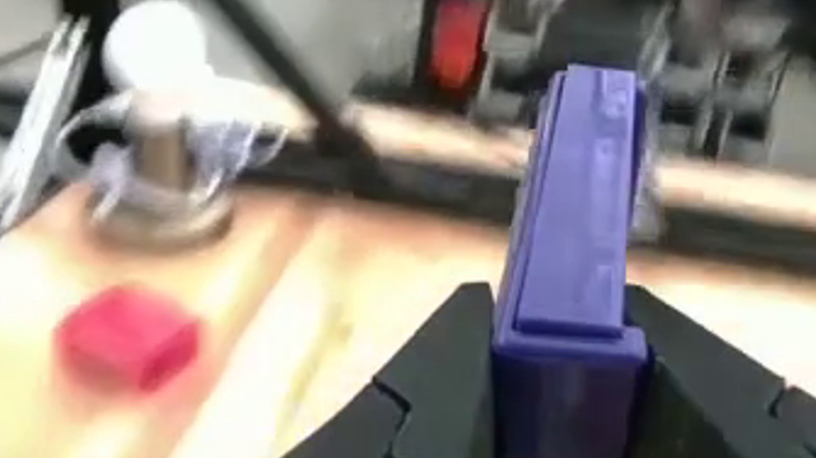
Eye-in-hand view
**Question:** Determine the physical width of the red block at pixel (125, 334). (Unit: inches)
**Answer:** 2.6 inches

